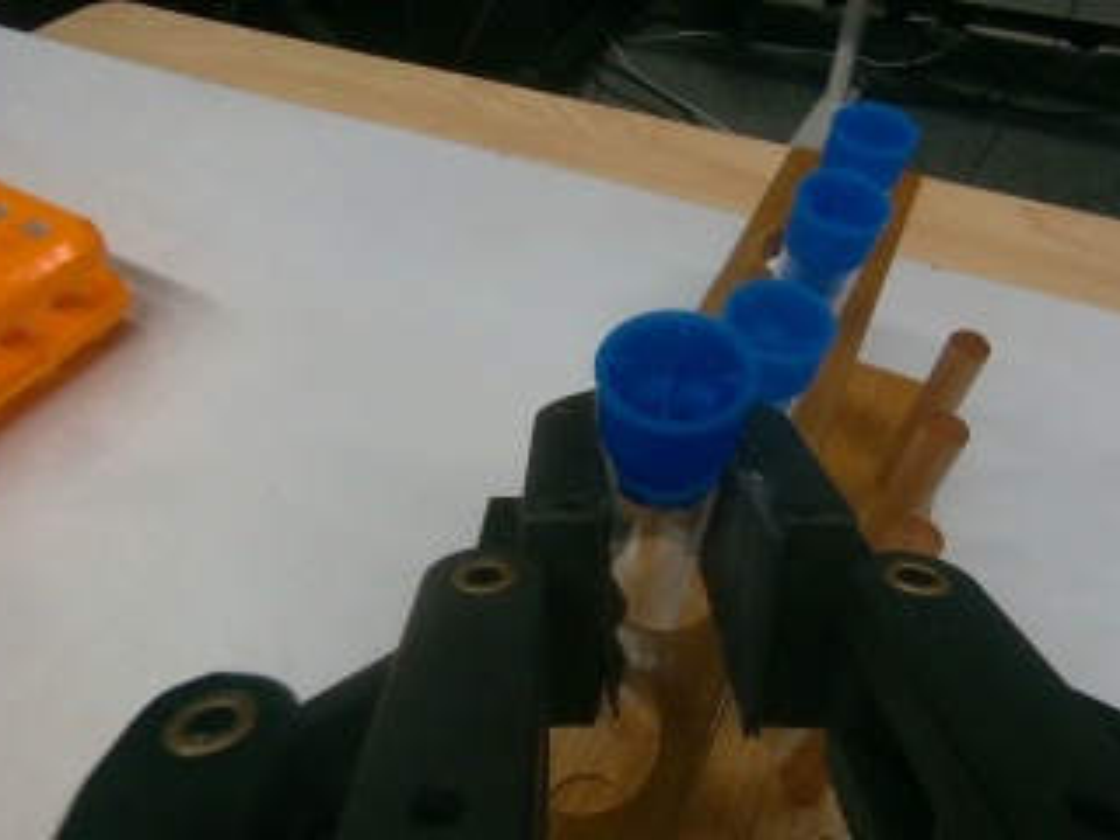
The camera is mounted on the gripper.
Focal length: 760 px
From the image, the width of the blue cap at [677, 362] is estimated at 1.3 centimeters.
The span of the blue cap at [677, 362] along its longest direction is 1.9 centimeters.
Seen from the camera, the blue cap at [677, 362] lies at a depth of 7.1 centimeters.
